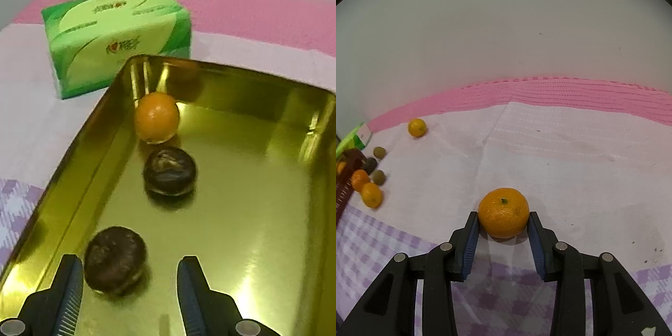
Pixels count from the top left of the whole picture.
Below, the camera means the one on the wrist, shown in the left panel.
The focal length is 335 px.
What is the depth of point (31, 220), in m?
0.18
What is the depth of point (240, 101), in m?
0.27
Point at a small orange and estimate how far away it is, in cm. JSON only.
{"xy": [156, 117], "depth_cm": 24.6}
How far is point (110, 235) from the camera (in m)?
0.20
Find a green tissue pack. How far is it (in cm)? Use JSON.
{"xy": [118, 44], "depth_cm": 28.4}
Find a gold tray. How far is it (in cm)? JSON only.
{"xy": [327, 299], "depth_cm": 16.2}
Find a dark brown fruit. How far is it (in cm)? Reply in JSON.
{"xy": [115, 259], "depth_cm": 18.6}
